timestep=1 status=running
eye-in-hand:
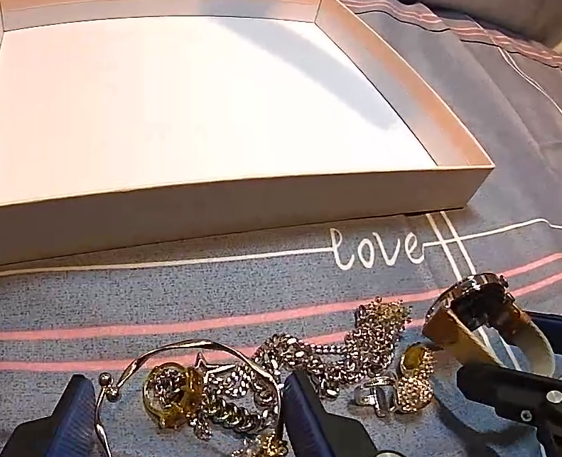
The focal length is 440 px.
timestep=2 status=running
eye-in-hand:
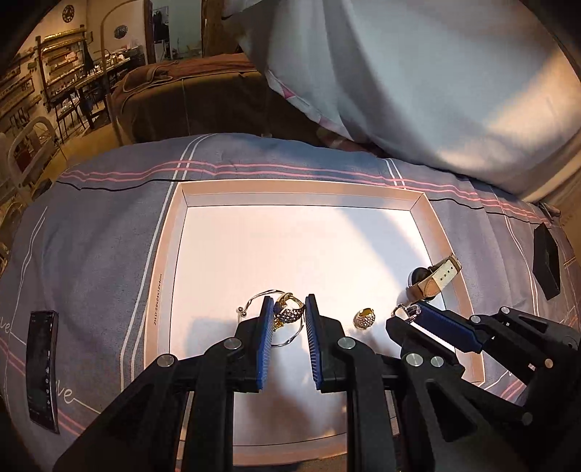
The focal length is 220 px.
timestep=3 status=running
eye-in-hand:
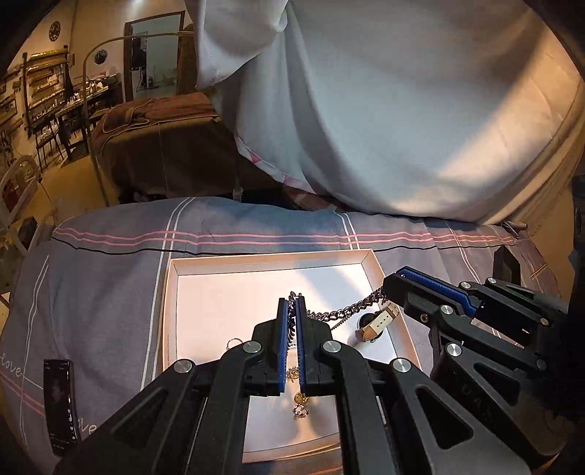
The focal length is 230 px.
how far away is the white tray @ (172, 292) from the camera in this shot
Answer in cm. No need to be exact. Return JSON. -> {"answer_cm": 25}
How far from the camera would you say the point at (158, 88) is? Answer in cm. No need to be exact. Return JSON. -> {"answer_cm": 348}
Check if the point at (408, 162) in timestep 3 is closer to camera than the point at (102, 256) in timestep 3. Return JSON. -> {"answer": false}
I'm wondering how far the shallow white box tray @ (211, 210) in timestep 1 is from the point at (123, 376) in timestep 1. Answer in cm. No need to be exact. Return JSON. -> {"answer_cm": 8}
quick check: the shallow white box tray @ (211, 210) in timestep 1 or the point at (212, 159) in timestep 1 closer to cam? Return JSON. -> {"answer": "shallow white box tray @ (211, 210) in timestep 1"}
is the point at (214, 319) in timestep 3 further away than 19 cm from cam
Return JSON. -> {"answer": true}
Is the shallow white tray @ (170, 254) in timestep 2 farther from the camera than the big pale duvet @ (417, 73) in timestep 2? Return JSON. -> {"answer": false}
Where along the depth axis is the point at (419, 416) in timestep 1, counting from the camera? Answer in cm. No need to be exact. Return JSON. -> {"answer_cm": 17}
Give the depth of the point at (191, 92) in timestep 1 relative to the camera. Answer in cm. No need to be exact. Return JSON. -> {"answer_cm": 27}
